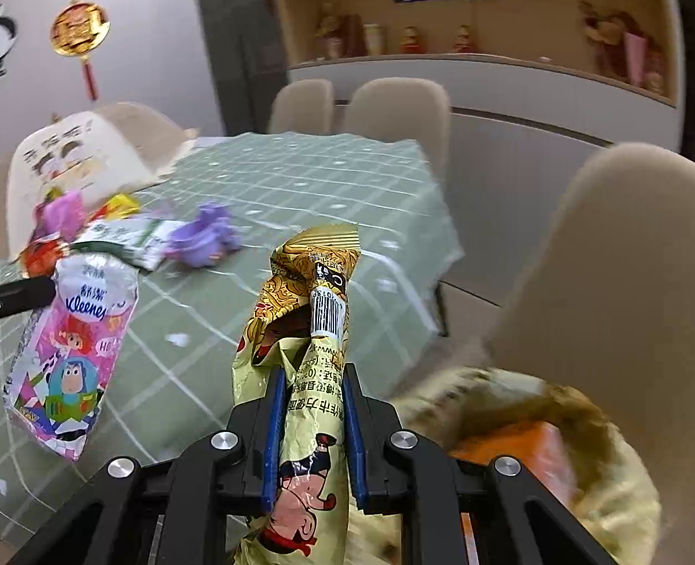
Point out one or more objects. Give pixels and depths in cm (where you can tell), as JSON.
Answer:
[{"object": "yellow snack wrapper", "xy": [311, 339], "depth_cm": 11.2}, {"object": "trash bag", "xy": [603, 450]}]

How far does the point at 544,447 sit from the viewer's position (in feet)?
0.639

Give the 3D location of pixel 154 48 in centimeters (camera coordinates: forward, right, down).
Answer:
(154.4, -117.5, -152.1)

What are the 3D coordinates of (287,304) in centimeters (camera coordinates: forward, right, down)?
(13.5, -2.4, 0.9)

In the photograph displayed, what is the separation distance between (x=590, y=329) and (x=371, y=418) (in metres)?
0.423

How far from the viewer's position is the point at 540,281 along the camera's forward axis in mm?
432

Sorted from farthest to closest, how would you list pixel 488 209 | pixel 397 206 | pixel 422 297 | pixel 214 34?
pixel 214 34 > pixel 488 209 > pixel 397 206 > pixel 422 297

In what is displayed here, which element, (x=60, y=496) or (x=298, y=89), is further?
(x=298, y=89)

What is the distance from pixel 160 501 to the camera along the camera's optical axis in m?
0.055

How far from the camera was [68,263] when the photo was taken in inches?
5.76

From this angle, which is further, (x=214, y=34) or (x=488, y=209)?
(x=214, y=34)

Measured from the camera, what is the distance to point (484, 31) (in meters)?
0.993

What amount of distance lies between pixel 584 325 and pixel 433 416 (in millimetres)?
288

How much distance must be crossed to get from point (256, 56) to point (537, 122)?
1.514 meters

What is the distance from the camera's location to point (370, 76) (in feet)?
3.967

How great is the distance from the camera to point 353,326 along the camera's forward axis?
262mm

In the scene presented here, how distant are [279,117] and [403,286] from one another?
4.356 feet

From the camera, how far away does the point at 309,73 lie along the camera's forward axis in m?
1.398
